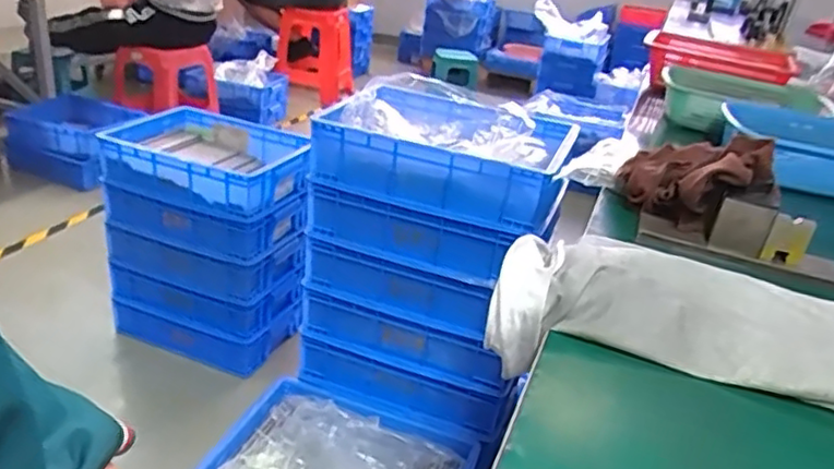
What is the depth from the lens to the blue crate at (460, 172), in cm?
116.2
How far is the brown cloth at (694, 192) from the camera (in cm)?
77.5
